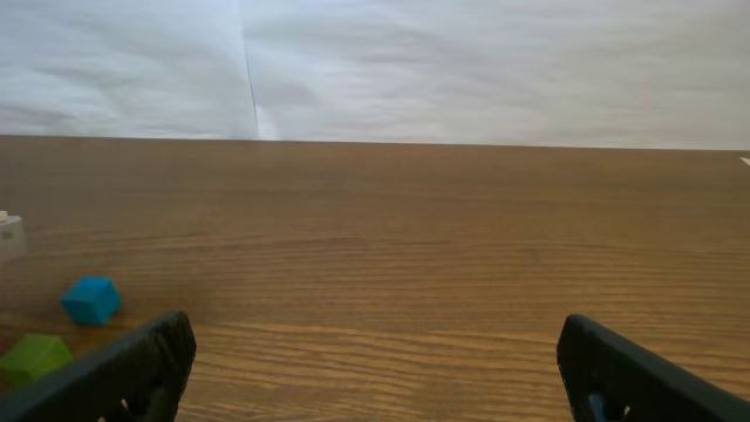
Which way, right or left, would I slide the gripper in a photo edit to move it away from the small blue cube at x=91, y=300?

Right.

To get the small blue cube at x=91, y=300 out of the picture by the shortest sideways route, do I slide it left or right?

Left.

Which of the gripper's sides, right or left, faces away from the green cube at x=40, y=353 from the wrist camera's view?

Right.

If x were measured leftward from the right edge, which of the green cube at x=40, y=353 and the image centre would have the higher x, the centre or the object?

The object.

